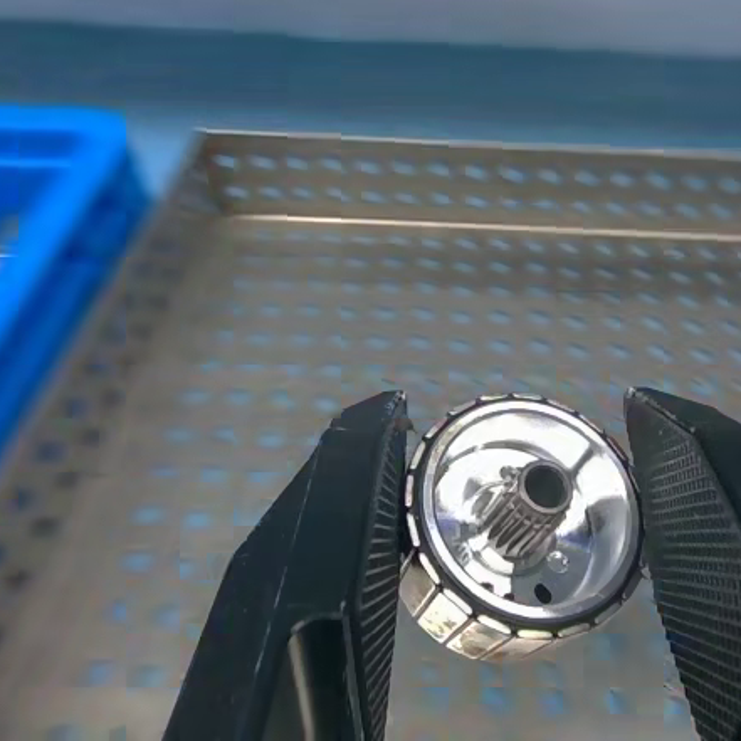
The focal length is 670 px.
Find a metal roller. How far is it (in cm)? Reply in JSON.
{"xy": [521, 504], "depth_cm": 8.6}
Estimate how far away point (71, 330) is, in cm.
24.1
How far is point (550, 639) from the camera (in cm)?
8.4
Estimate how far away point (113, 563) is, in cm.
19.7
